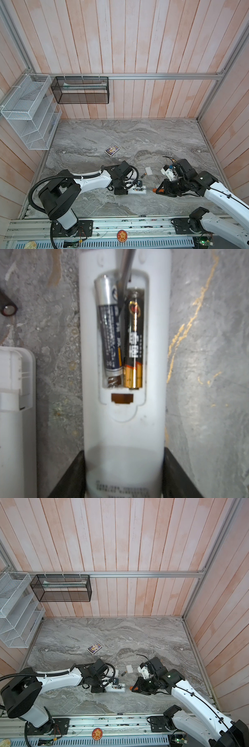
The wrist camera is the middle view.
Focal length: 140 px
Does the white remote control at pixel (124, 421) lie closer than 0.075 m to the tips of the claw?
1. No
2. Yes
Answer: 2. Yes
